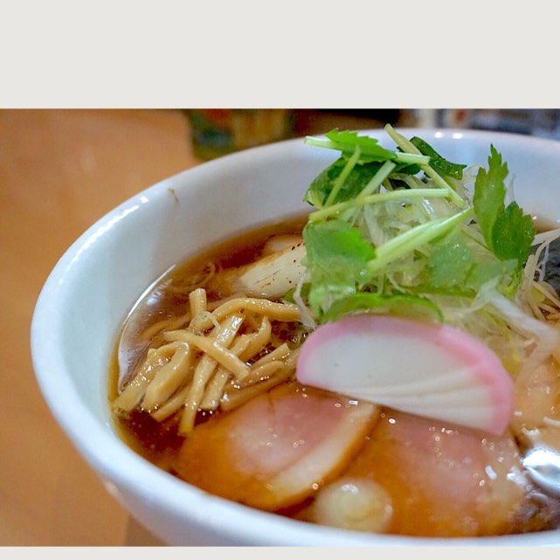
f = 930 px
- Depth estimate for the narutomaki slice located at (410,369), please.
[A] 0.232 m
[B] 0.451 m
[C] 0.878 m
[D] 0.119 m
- [A]
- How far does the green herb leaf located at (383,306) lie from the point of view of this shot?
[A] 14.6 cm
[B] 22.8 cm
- [B]
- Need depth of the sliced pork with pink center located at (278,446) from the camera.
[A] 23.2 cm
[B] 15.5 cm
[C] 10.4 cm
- [A]
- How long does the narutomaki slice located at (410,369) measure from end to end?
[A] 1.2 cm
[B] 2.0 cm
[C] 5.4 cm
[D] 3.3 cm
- [C]
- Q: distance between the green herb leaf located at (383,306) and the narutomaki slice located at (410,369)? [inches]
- 0.7 in
